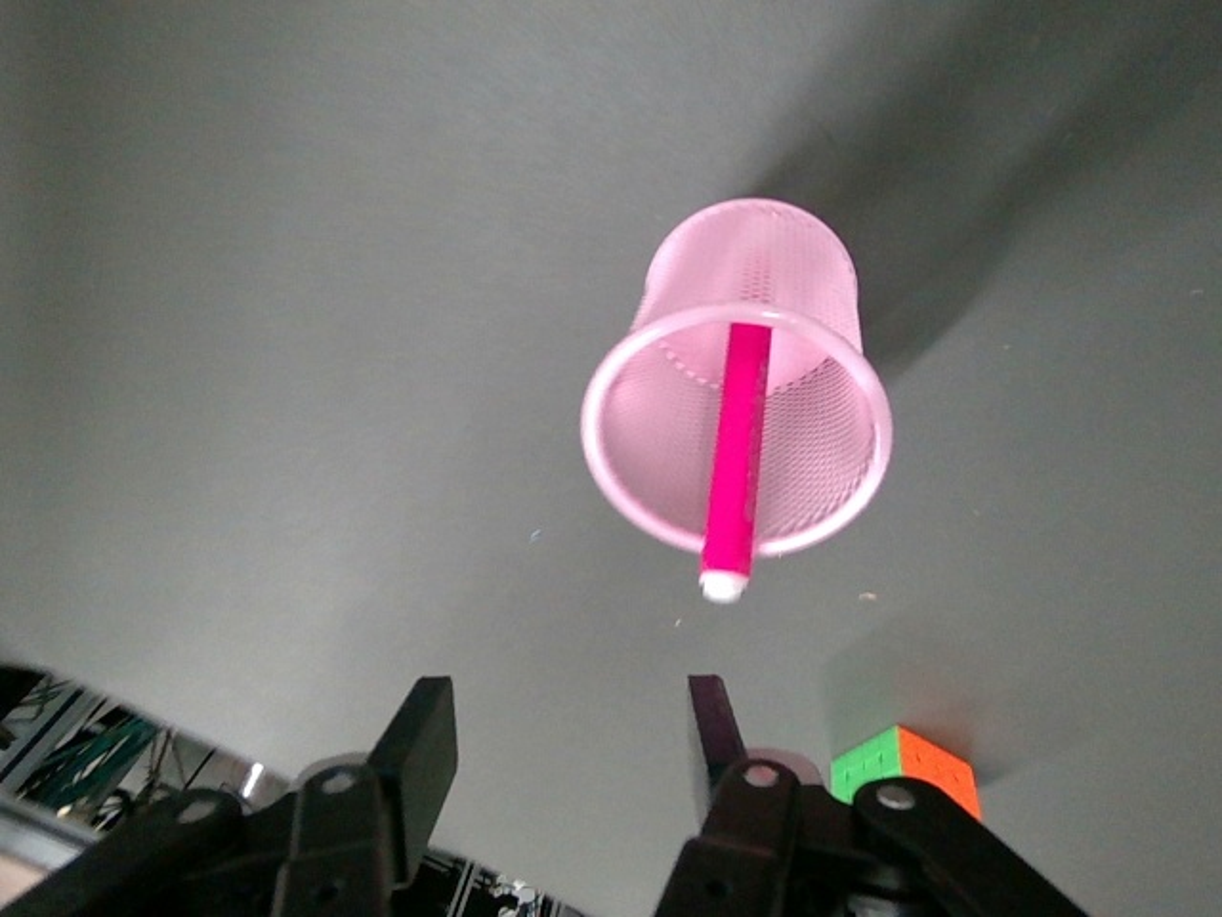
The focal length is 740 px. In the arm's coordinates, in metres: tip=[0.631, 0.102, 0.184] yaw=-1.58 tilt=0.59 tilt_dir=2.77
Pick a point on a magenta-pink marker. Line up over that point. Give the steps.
Magenta-pink marker: pixel (736, 461)
Spot straight below the gripper: (671, 416)
Offset right in the picture ≈ 0.027 m
Offset up in the picture ≈ 0.009 m, after correcting for the viewing angle (in raw pixels, the point is below the landing spot)
Picture right, in the arm's axes = (cos(yaw), sin(yaw)) = (cos(-1.58), sin(-1.58)) = (-0.009, -1.000)
Picture up, in the arm's axes = (-sin(yaw), cos(yaw)) = (1.000, -0.009)
Move = offset right × picture right + offset up × picture up = 0.027 × (-0.009, -1.000) + 0.009 × (1.000, -0.009) = (0.009, -0.027) m
Target = tip + move = (0.631, 0.102) + (0.009, -0.027) = (0.640, 0.075) m
Length of the move = √(0.009² + (-0.027)²) = 0.028 m
Lined up already (within 0.02 m)? 0.028 ≥ 0.02, so no
